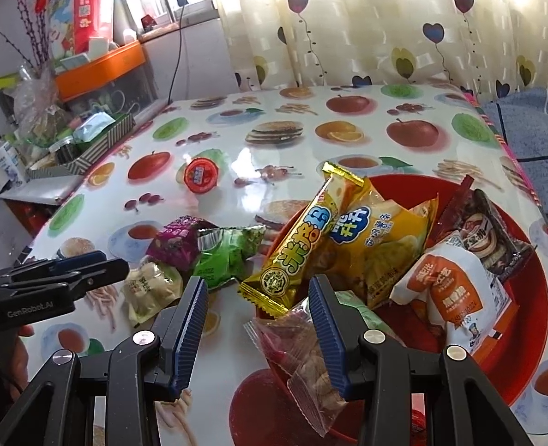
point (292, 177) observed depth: 35.4 centimetres
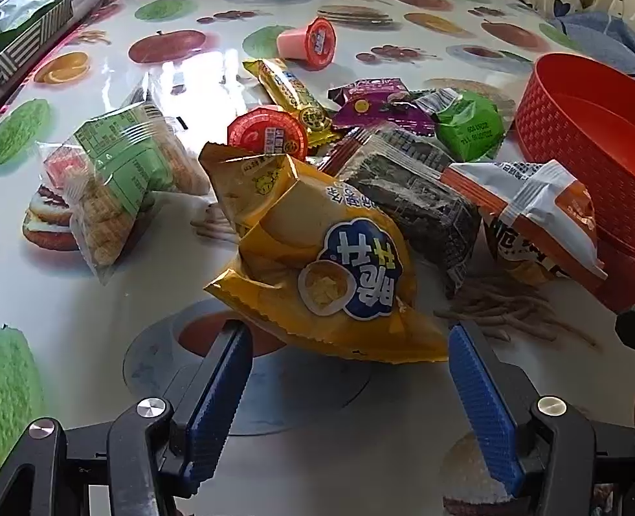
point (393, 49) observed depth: 36.3 centimetres
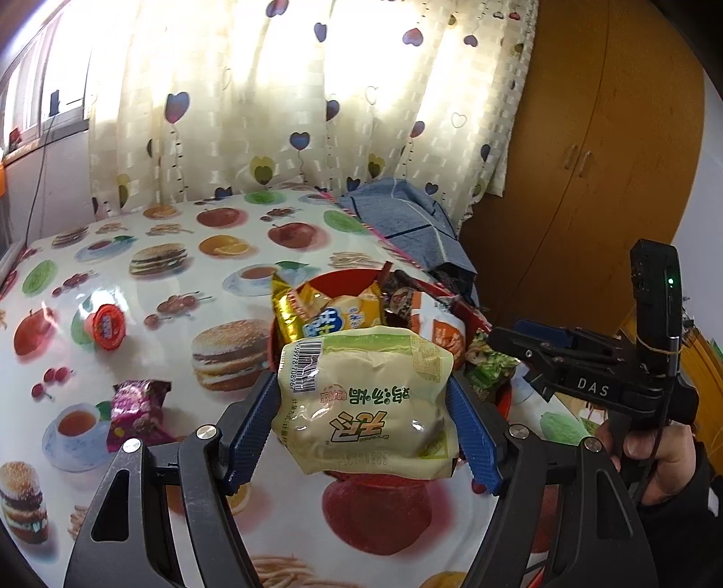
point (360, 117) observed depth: 60.7 centimetres
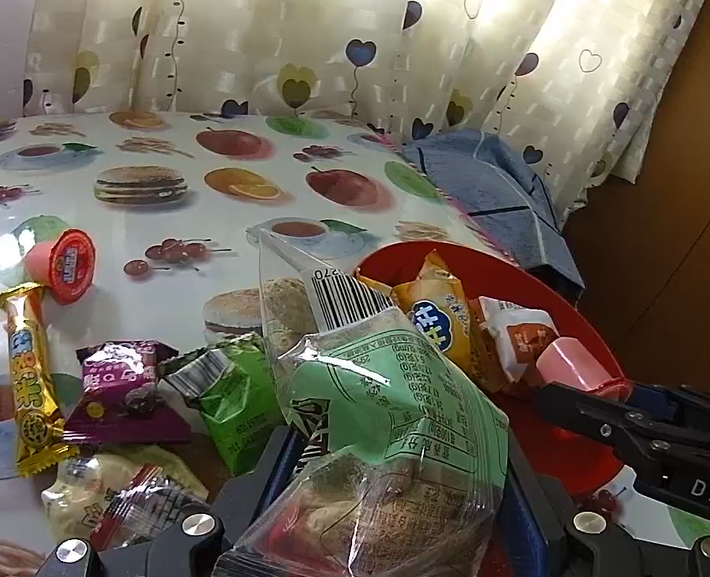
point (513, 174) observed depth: 87.5 centimetres
